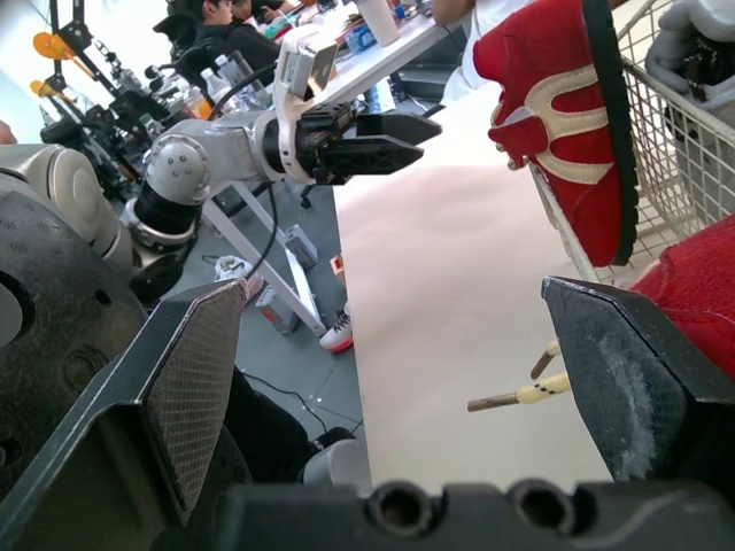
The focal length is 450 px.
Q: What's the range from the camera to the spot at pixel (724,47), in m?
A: About 0.18 meters.
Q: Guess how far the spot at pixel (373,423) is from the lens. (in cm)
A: 35 centimeters from the camera.
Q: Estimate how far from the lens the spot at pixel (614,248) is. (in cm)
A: That's 26 centimeters.
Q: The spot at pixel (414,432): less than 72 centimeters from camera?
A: Yes.
